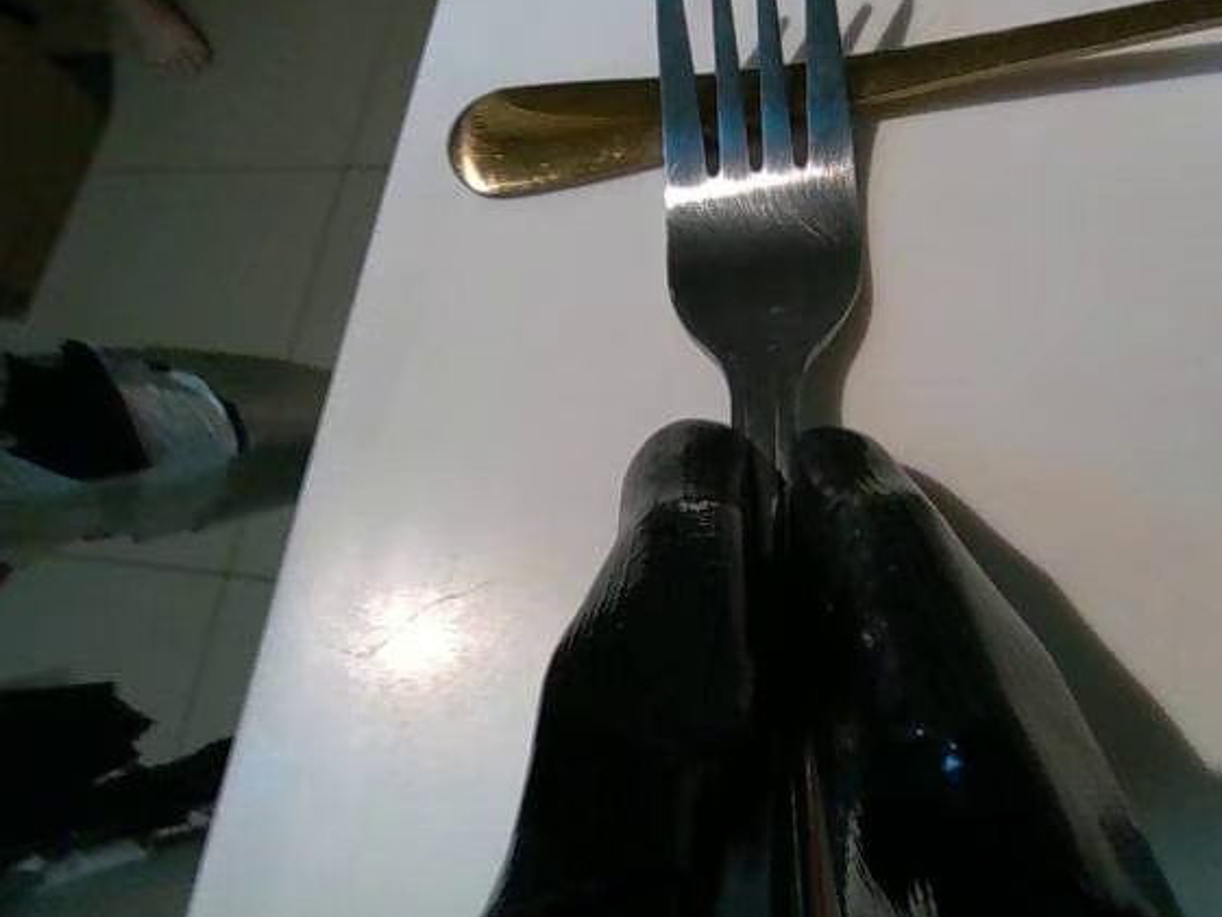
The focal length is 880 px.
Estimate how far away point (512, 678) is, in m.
0.102
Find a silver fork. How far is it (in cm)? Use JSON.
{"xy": [767, 253], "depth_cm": 11.5}
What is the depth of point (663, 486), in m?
0.094
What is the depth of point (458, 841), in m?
0.096
